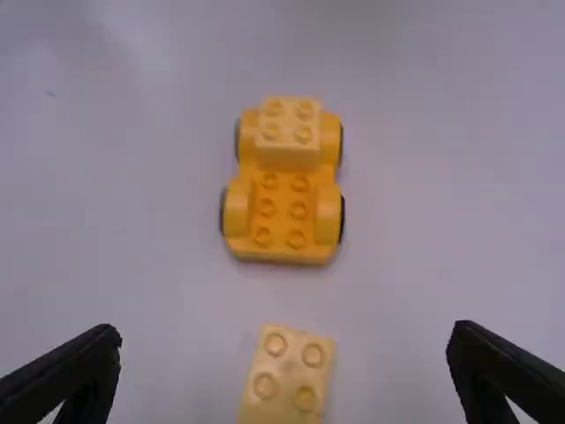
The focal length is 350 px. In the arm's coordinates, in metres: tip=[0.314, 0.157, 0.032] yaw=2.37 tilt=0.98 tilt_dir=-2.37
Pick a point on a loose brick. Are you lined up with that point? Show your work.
Loose brick: at (287, 375)
Where the gripper would land if lowered straight down: (282, 367)
Error right in the picture: about 0.002 m
Error up in the picture: about -0.002 m
Picture right, in the arm's axes = (cos(yaw), sin(yaw)) = (cos(2.37), sin(2.37)) = (-0.717, 0.697)
Picture up, in the arm's axes = (-sin(yaw), cos(yaw)) = (-0.697, -0.717)
Move = error right * picture right + error up * picture up = 0.002 * (-0.717, 0.697) + (-0.002) * (-0.697, -0.717) = (0.000, 0.003) m
New position = tip + move = (0.314, 0.157) + (0.000, 0.003) = (0.314, 0.160) m
Length of the move = sqrt(0.000^2 + 0.003^2) = 0.003 m
Lined up (within 0.02 m)? 0.003 < 0.02, so yes
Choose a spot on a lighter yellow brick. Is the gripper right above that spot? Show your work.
Lighter yellow brick: at (289, 132)
Where the gripper would land if lowered straight down: (282, 367)
Error right in the picture: about 0.003 m
Error up in the picture: about 0.109 m
Picture right, in the arm's axes = (cos(yaw), sin(yaw)) = (cos(2.37), sin(2.37)) = (-0.717, 0.697)
Picture up, in the arm's axes = (-sin(yaw), cos(yaw)) = (-0.697, -0.717)
Move = error right * picture right + error up * picture up = 0.003 * (-0.717, 0.697) + 0.109 * (-0.697, -0.717) = (-0.078, -0.076) m
New position = tip + move = (0.314, 0.157) + (-0.078, -0.076) = (0.236, 0.081) m
Length of the move = sqrt((-0.078)^2 + (-0.076)^2) = 0.109 m
Lined up (within 0.02 m)? 0.109 >= 0.02, so no
